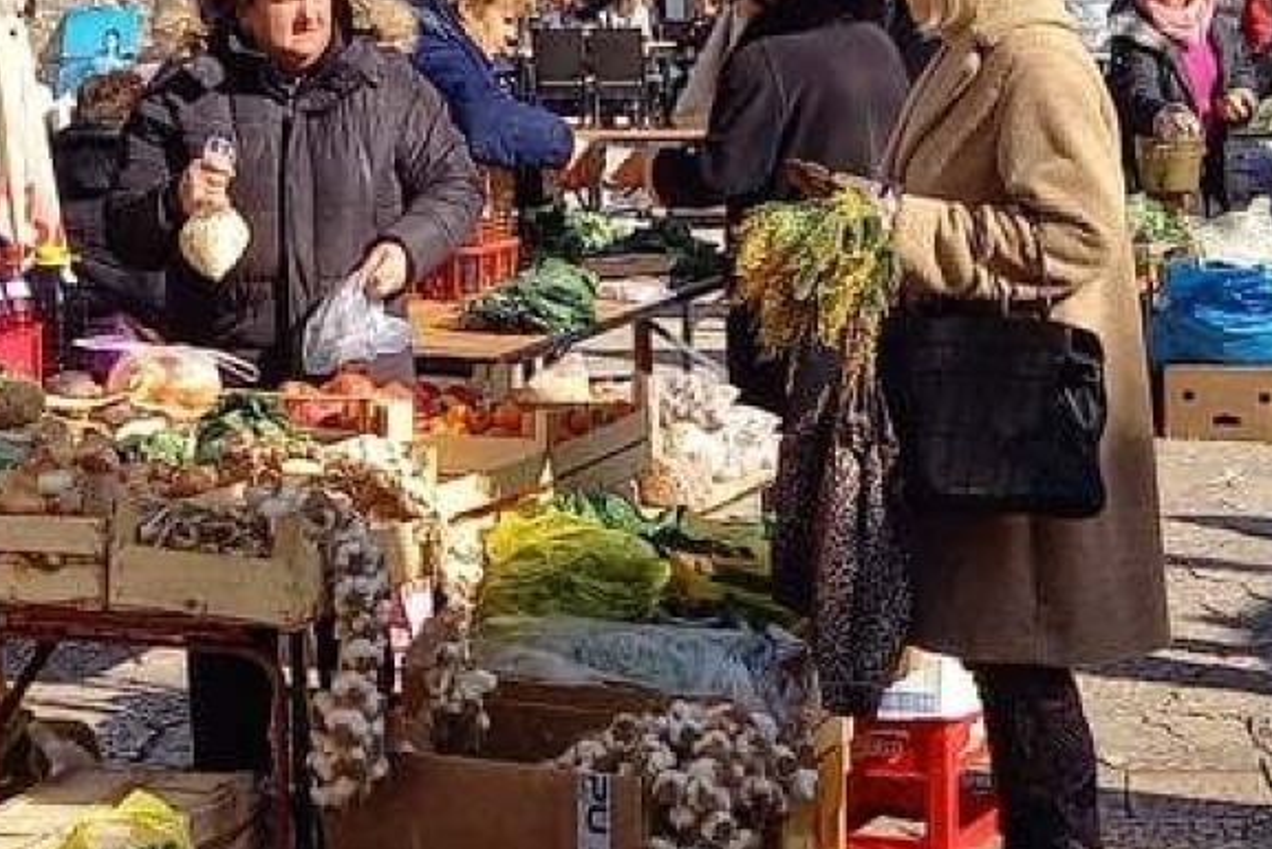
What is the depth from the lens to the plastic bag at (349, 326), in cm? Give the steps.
Edges: (301, 338), (412, 338)
True span parallel to the image plane ≈ 20.2 cm
Span in pixels = 412 - 301 = 111 px
Focal length ≈ 3180 px
Distance from the camera = focal length × true span / span in pixels = 3180 × 20.2 / 111 = 578.7 cm
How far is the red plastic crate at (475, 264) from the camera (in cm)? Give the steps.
Edges: (435, 302), (517, 234)
True span parallel to the image plane ≈ 27.4 cm
Span in pixels = √((517 - 435)² + (302 - 234)²) = 107 px
Distance from the camera = focal length × true span / span in pixels = 3180 × 27.4 / 107 = 814.3 cm
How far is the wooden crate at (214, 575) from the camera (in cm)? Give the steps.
Edges: (107, 563), (323, 575)
True span parallel to the image plane ≈ 32.5 cm
Span in pixels = √((323 - 107)² + (575 - 563)²) = 216 px
Distance from the camera = focal length × true span / span in pixels = 3180 × 32.5 / 216 = 478.5 cm
